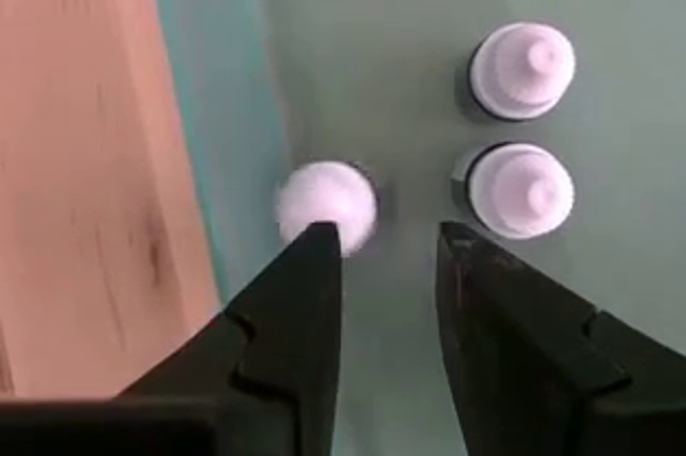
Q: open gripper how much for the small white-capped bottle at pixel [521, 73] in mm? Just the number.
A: 21
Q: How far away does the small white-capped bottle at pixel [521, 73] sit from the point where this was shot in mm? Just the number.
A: 130
